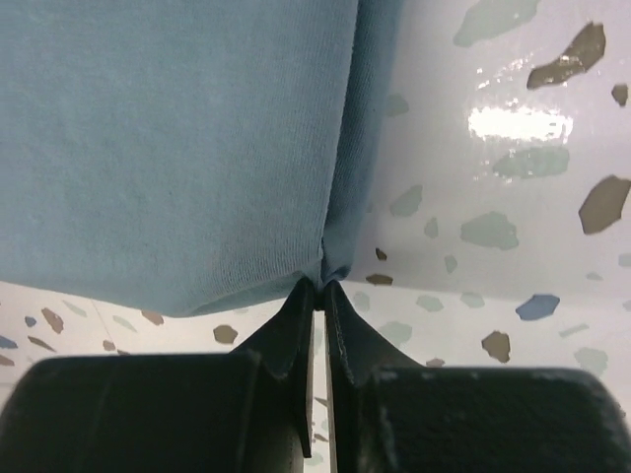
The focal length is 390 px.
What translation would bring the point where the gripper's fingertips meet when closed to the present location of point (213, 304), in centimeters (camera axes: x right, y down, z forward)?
(-4.5, 0.8, 1.6)

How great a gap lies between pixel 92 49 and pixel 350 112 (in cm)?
8.3

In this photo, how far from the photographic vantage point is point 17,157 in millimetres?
147

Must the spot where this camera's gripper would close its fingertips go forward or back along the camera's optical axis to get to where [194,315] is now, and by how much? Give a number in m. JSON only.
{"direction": "forward", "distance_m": 0.023}

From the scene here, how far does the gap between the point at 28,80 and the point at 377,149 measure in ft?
0.394

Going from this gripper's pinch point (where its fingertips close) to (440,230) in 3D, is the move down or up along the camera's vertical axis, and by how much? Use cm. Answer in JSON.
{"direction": "up", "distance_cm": 2.2}

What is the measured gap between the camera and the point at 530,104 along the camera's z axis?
0.107 metres

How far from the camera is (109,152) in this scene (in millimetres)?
139

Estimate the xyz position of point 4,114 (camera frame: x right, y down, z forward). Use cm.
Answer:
(-11.5, -4.6, 13.9)

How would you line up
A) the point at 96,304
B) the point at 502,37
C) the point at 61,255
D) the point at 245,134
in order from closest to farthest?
the point at 502,37
the point at 245,134
the point at 61,255
the point at 96,304

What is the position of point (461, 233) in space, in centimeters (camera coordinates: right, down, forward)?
(4.8, -0.3, 13.5)

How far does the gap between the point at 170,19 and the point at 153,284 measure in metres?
0.101

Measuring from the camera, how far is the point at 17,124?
0.140m

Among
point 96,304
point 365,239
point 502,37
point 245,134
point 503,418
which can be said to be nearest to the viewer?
point 503,418

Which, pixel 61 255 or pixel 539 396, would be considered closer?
pixel 539 396

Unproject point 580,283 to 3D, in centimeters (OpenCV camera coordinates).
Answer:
(9.1, 1.4, 13.7)

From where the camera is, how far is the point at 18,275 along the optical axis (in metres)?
0.181

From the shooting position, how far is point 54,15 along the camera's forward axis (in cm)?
11.7

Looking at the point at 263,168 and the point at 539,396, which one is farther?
the point at 263,168

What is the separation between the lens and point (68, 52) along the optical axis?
0.122m

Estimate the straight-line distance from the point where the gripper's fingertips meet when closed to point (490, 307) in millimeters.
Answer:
67

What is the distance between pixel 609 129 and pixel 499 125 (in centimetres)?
2.9

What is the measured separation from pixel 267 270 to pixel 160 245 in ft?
0.149

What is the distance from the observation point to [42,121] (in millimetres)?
137

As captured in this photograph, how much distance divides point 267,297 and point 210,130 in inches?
2.67

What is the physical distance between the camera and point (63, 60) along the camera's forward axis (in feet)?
0.407
